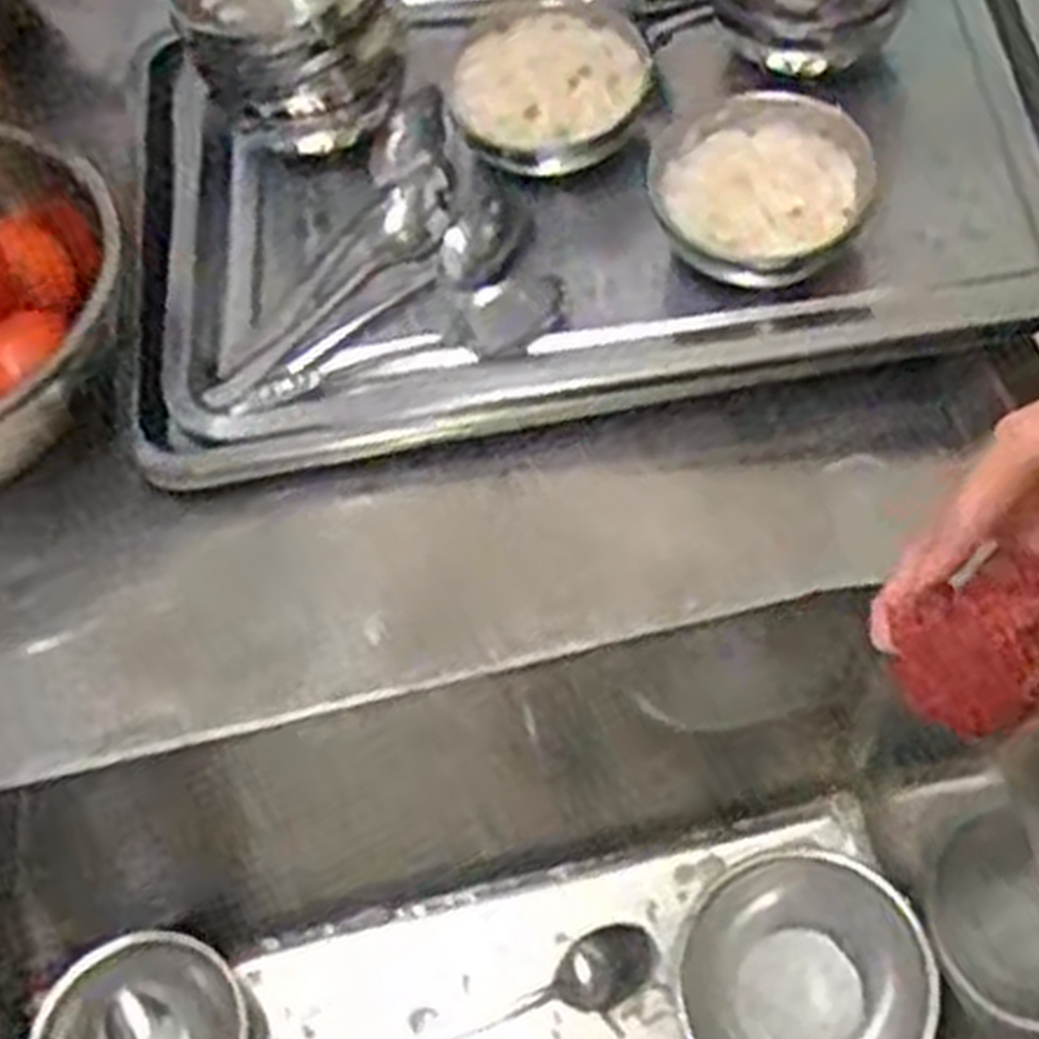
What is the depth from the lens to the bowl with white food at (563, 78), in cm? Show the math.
Edges: (446, 90), (653, 89)
True size across the line of sight ≈ 11.0 cm
Size in the image = √((653 − 446)² + (90 − 89)²) = 207 px
Focal length ≈ 1430 px
Depth = focal length × true size / size in the image = 1430 × 11.0 / 207 = 76.0 cm
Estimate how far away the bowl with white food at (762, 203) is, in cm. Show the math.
Edges: (648, 190), (876, 190)
True size across the line of sight ≈ 11.4 cm
Size in the image = 876 − 648 = 228 px
Depth = focal length × true size / size in the image = 1430 × 11.4 / 228 = 71.5 cm
